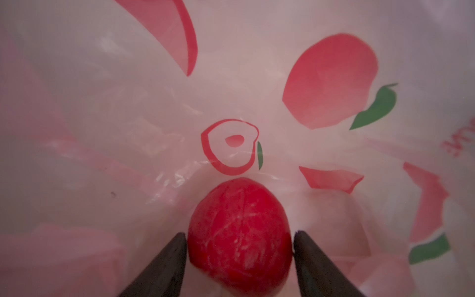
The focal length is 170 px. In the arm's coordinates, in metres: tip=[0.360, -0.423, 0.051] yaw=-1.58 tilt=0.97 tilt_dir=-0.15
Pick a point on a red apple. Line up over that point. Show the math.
Red apple: at (238, 226)
Spot straight below the gripper: (238, 240)
Offset right in the image ≈ -0.004 m
Offset up in the image ≈ 0.006 m
Image right, in the arm's axes = (cos(yaw), sin(yaw)) = (cos(-1.58), sin(-1.58)) = (-0.009, -1.000)
Image up, in the arm's axes = (-sin(yaw), cos(yaw)) = (1.000, -0.009)
Move = offset right * image right + offset up * image up = -0.004 * (-0.009, -1.000) + 0.006 * (1.000, -0.009) = (0.006, 0.004) m
Target = tip + move = (0.360, -0.423) + (0.006, 0.004) = (0.366, -0.419) m
Distance to move = sqrt(0.006^2 + 0.004^2) = 0.007 m
Lined up before moving (within 0.02 m)? 0.007 < 0.02, so yes
